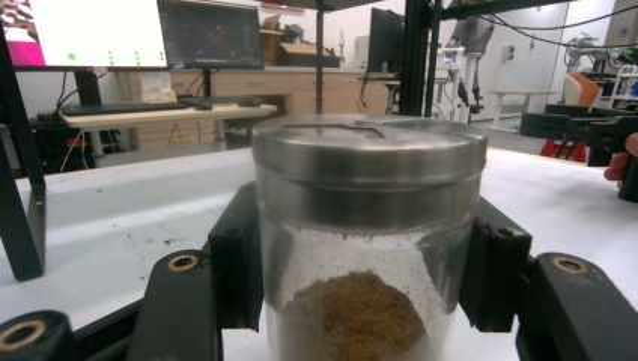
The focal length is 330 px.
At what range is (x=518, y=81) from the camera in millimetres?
5628

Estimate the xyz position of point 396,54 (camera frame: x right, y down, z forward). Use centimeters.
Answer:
(49.3, -81.7, 210.2)

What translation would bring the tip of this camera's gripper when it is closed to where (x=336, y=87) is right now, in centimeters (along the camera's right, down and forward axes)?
(15.0, -91.5, 305.9)

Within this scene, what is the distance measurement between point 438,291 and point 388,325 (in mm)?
13

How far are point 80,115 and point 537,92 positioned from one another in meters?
5.598

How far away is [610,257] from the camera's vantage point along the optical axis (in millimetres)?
215

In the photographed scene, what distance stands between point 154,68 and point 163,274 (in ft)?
5.283

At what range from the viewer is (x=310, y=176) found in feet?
0.195

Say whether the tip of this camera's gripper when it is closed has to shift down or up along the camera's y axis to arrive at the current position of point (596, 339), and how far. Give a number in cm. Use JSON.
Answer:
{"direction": "down", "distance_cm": 1.7}

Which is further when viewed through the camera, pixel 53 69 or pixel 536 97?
pixel 536 97

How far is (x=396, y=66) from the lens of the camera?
84.50 inches

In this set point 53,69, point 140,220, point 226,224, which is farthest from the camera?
point 53,69

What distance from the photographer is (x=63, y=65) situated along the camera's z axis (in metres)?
1.231

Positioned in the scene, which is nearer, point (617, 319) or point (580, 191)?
point (617, 319)

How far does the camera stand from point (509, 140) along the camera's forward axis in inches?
162.92

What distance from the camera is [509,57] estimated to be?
5.412 meters

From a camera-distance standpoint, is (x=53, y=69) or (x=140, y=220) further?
(x=53, y=69)

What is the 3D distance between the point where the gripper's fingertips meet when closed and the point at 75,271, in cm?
18.1

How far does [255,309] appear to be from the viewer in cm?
8.0

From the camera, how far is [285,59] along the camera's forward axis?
2952 mm

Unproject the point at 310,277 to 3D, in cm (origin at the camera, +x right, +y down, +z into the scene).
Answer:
(-0.2, 2.0, 6.7)

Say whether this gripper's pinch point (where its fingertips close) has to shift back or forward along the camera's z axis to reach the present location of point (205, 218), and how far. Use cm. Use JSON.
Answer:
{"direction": "forward", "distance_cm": 15.3}

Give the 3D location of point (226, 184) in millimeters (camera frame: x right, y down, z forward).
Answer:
(-100, 3, 350)

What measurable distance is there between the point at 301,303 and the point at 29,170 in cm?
37.7

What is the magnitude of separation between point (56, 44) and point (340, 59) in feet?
7.868

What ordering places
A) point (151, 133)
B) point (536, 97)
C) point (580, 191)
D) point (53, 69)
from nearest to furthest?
1. point (580, 191)
2. point (53, 69)
3. point (151, 133)
4. point (536, 97)

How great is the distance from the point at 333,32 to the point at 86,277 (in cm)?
368.1
